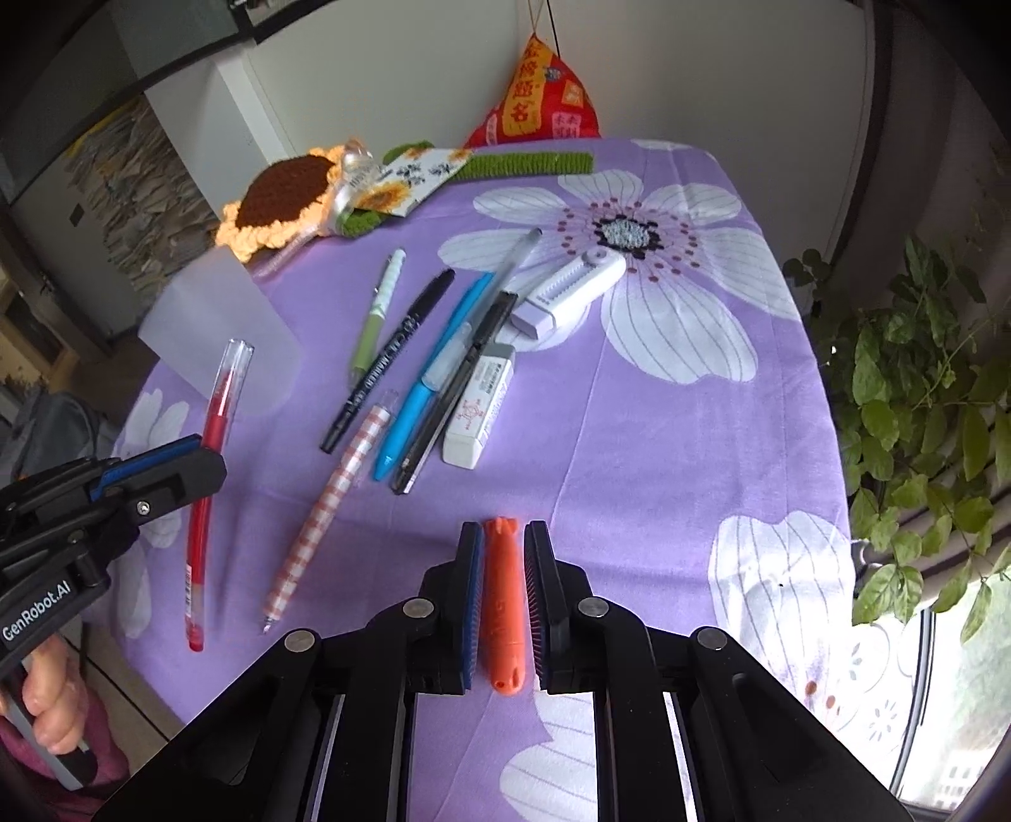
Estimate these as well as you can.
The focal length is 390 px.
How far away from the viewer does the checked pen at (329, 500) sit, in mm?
172 millimeters
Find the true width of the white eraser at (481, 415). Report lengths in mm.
18 millimeters
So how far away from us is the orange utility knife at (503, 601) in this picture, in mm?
133 millimeters
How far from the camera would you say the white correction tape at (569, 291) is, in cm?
19.7 centimeters
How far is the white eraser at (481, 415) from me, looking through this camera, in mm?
174 millimeters
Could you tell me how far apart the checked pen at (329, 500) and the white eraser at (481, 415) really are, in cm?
8.3 centimeters
